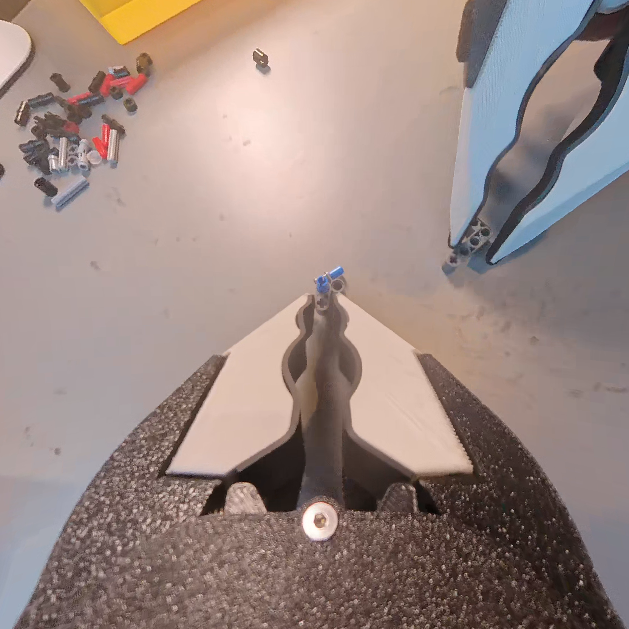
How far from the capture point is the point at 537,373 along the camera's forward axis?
14.0 cm

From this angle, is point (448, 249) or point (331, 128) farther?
point (331, 128)

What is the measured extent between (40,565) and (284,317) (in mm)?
157

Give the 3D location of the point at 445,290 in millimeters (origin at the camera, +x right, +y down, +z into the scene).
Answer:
(69, -12, 158)

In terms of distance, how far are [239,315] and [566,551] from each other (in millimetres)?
148

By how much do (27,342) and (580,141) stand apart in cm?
27.1

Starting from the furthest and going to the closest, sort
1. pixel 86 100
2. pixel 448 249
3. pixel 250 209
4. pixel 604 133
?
pixel 86 100, pixel 250 209, pixel 448 249, pixel 604 133

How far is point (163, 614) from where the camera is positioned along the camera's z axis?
41mm

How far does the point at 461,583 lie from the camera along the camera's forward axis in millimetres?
42

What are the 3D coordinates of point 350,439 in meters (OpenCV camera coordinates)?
(0.009, 0.030, 0.071)

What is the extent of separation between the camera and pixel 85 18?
24.8cm

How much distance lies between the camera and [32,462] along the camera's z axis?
0.150 m

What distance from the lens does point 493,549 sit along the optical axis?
0.046 m

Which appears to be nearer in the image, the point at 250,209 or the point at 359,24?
the point at 250,209

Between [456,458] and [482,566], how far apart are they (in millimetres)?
22

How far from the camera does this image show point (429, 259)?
0.164m

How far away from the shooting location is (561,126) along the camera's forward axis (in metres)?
0.181

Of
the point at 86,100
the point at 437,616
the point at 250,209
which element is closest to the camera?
the point at 437,616

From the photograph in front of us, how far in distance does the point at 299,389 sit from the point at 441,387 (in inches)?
3.20

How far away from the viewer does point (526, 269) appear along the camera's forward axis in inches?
6.16

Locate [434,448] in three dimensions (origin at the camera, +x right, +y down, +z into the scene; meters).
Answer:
(0.027, 0.030, 0.066)

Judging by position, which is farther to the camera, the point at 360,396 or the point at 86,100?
the point at 86,100

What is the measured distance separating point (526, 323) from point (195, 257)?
0.180 meters
